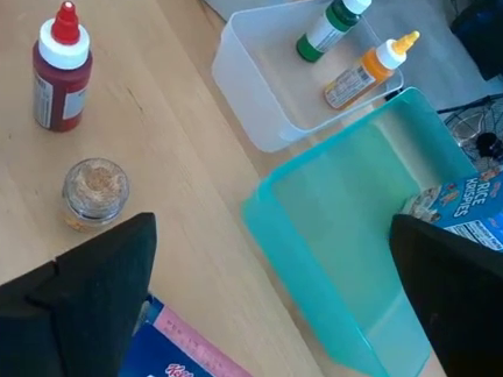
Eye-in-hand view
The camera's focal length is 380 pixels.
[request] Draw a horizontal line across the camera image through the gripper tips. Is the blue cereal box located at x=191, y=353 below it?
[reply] Yes
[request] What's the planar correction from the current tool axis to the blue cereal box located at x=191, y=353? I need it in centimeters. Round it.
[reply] Left by 3 cm / down by 7 cm
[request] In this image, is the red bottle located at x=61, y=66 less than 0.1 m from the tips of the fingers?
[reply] No
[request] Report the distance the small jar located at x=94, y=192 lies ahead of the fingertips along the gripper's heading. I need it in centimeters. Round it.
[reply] 12 cm
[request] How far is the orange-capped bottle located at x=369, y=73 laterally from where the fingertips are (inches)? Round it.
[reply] Right by 5 in
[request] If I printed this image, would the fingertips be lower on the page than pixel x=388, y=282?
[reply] No
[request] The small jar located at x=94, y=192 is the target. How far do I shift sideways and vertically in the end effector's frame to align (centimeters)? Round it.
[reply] Left by 10 cm / down by 4 cm
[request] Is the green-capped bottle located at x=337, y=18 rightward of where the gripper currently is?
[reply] Yes
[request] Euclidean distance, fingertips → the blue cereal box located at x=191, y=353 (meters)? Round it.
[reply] 0.08 m
